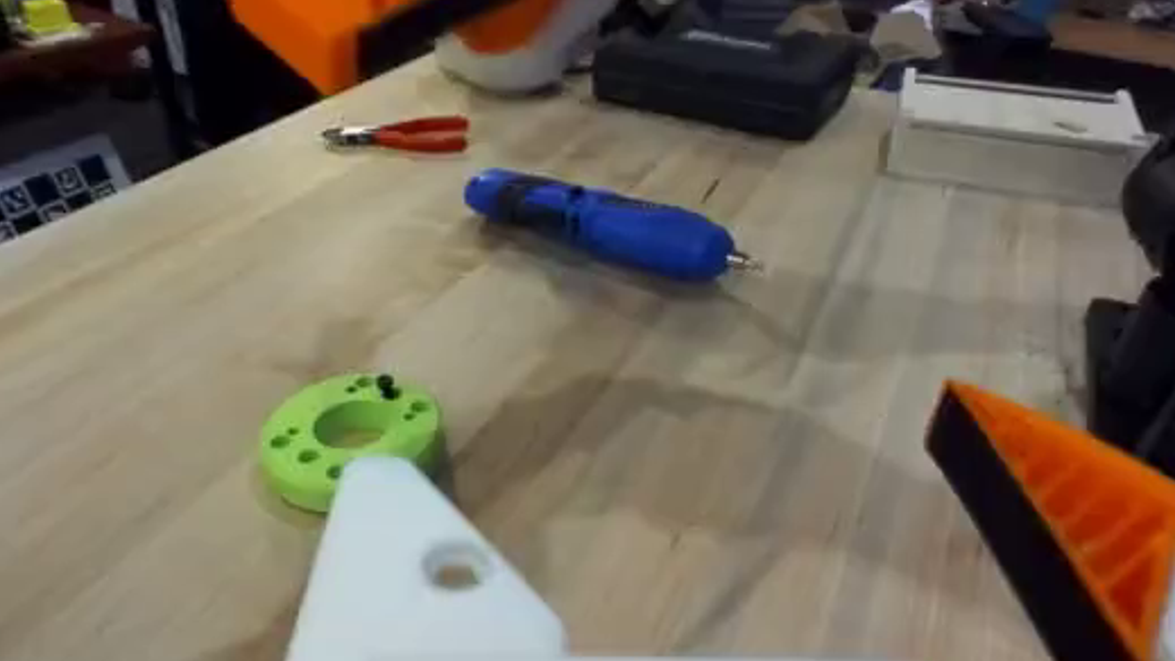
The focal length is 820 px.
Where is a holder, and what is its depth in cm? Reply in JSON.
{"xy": [415, 610], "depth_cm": 12.7}
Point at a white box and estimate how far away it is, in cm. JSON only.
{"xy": [1015, 132], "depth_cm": 66.2}
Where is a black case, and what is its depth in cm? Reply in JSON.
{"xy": [721, 73], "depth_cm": 76.3}
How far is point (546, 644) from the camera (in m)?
0.124
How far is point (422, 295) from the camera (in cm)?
54.5
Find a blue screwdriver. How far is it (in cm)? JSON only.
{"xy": [605, 222], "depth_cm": 55.7}
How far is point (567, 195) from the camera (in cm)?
58.1
